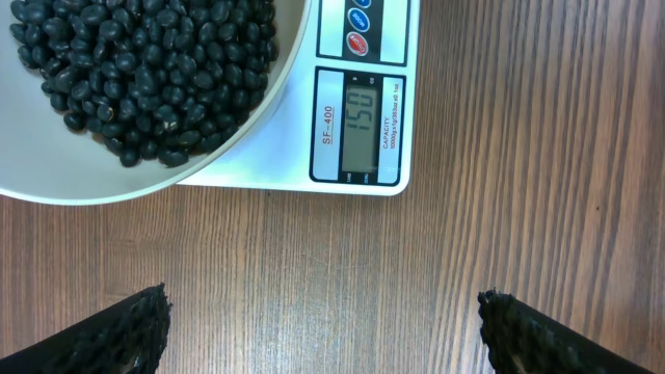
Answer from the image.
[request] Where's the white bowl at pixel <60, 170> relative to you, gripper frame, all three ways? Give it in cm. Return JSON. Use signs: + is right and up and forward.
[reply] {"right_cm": -11.7, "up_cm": 1.5, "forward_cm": 6.2}
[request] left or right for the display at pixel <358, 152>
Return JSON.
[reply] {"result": "right"}
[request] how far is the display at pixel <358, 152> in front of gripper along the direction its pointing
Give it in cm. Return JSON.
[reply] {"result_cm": 12.0}
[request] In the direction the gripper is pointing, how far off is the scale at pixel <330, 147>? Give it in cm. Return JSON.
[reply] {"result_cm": 11.9}
